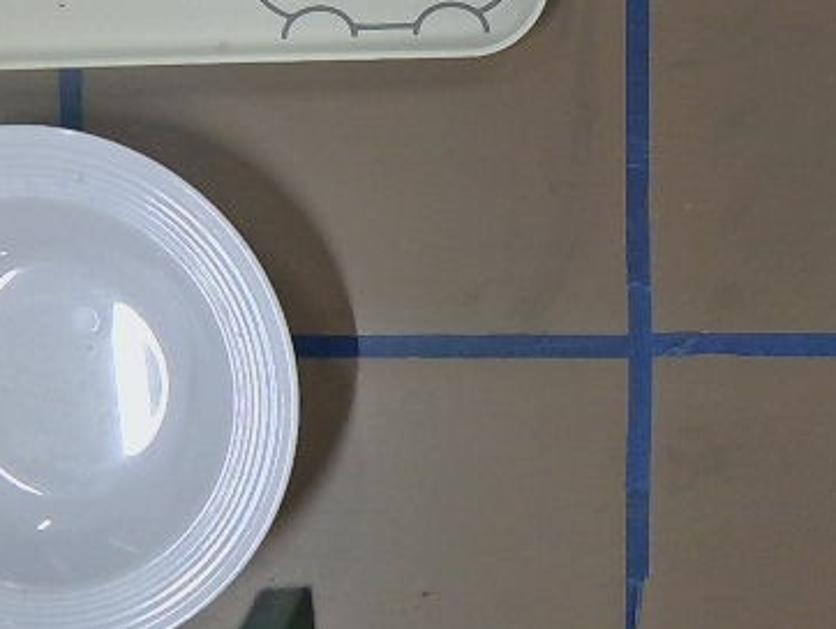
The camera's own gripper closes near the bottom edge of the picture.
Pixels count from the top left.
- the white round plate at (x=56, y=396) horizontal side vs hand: Left
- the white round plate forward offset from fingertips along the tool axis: 0.30 m
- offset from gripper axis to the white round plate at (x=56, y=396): 0.23 m to the left / 0.05 m down
